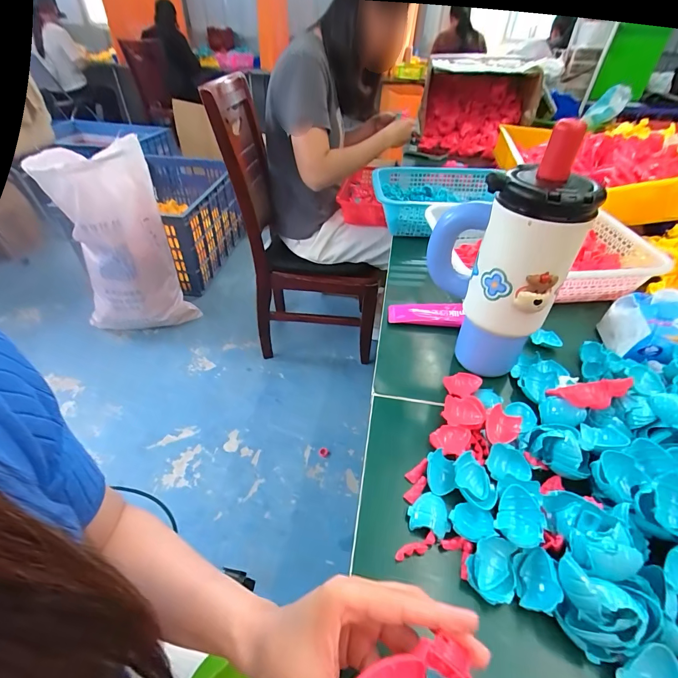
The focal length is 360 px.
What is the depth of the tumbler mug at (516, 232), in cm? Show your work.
Edges: (579, 120), (458, 363)
Real span ~ 32.3 cm
Span in pixels = sqrt((579 - 458)**2 + (363 - 120)**2) = 271 px
Depth = focal length * real span / span in pixels = 360 * 32.3 / 271 = 42.9 cm
